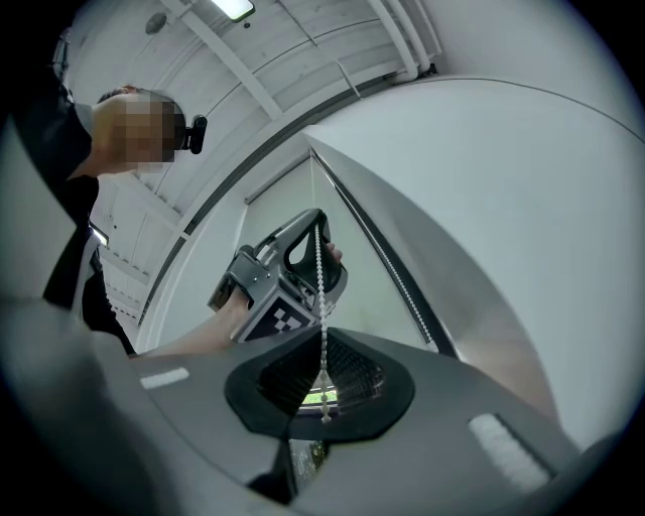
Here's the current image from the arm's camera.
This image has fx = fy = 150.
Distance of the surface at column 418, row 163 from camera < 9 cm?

no

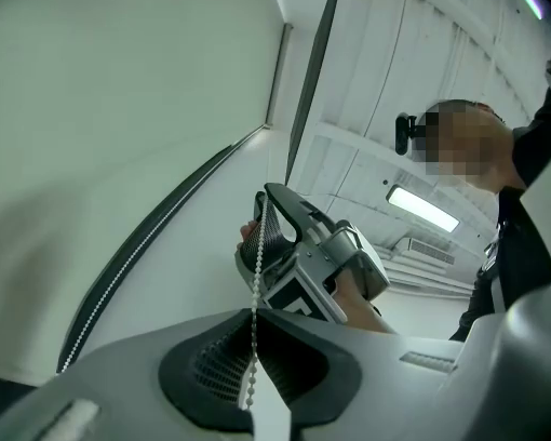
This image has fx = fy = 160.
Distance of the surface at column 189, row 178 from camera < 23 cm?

no

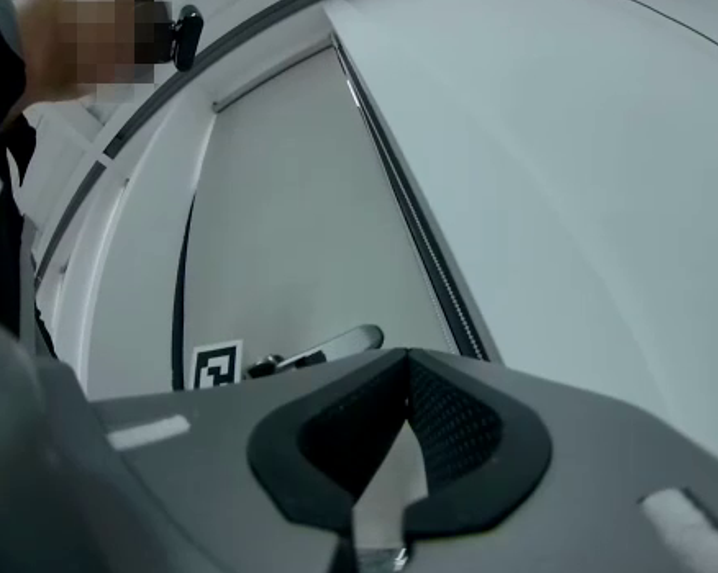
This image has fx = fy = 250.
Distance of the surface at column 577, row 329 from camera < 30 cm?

yes

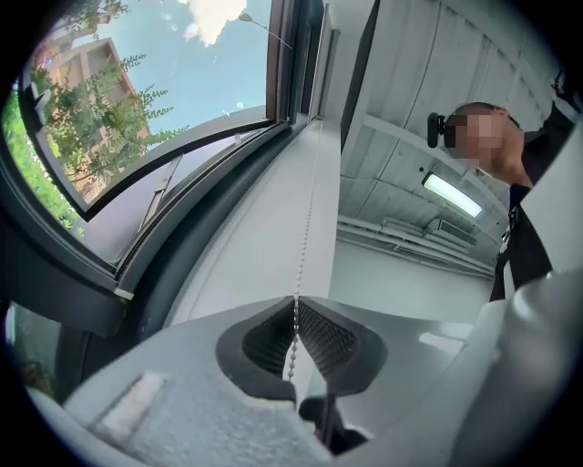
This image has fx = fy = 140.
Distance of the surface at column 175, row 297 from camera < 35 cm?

yes

